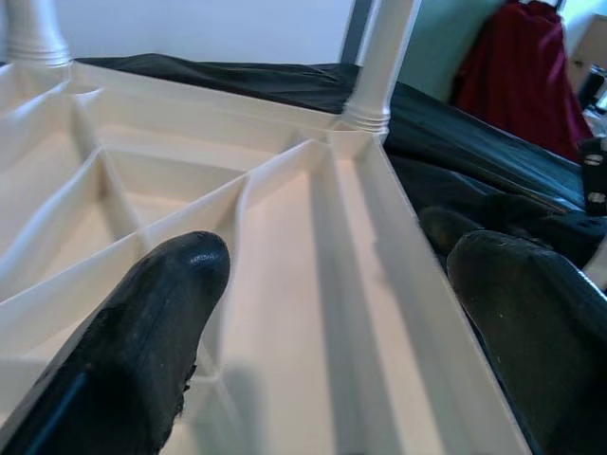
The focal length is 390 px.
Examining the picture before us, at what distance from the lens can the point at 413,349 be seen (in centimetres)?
18.2

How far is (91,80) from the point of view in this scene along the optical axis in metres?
0.317

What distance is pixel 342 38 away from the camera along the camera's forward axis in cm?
86.0

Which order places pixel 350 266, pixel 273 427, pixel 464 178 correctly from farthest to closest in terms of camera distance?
pixel 464 178, pixel 350 266, pixel 273 427

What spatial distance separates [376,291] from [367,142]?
0.197m

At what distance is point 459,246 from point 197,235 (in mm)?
67

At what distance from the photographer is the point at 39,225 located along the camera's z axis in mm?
195

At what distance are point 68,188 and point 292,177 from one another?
0.544ft

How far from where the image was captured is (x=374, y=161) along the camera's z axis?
33.6cm

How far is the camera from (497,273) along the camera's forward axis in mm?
83

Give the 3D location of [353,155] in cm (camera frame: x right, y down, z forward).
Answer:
(4.1, -6.7, 36.6)

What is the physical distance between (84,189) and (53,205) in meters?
0.026

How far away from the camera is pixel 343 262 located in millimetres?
240

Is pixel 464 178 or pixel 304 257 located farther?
pixel 464 178

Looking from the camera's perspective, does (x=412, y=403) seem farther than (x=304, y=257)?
No

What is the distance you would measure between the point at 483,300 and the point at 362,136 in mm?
296

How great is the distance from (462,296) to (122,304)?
0.261 ft

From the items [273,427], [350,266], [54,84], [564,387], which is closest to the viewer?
[564,387]

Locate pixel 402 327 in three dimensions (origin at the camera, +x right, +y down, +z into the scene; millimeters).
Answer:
(46, 51, 191)

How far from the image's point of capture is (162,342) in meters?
0.064

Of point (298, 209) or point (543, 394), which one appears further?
point (298, 209)

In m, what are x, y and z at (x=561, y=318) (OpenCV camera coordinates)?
(0.043, 0.016, 0.066)

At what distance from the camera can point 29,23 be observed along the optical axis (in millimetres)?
293
